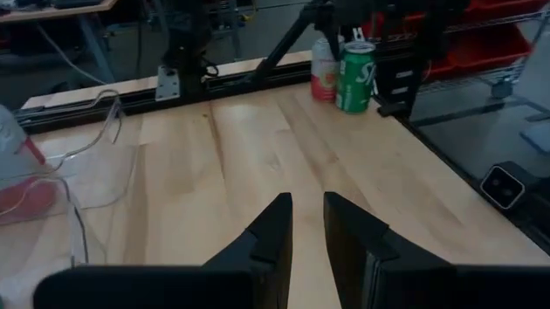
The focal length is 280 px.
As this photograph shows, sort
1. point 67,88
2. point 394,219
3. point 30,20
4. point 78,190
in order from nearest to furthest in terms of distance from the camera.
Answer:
point 394,219 → point 78,190 → point 30,20 → point 67,88

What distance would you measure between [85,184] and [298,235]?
1.144 feet

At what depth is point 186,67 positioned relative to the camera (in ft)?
1.94

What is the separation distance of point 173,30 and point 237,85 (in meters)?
0.17

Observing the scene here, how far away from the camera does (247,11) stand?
3.77 meters

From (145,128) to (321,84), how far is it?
0.36 meters

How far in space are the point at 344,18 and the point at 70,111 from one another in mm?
580

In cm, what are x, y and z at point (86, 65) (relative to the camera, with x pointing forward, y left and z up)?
(270.0, 179.6, 85.4)

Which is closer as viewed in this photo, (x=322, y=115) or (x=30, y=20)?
(x=322, y=115)

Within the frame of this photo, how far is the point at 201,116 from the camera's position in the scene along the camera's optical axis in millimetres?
587

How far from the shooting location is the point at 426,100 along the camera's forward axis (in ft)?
6.76

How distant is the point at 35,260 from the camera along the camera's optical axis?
0.35 m

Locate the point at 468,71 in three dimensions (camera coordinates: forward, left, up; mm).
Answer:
(1828, -1268, 547)

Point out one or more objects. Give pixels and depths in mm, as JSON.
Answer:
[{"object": "green can", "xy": [354, 76], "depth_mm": 504}, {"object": "silver-white can", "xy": [324, 72], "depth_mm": 537}]

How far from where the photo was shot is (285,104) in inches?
23.76

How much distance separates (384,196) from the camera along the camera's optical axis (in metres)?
0.39

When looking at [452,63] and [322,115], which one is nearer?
[322,115]

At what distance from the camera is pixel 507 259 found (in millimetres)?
310
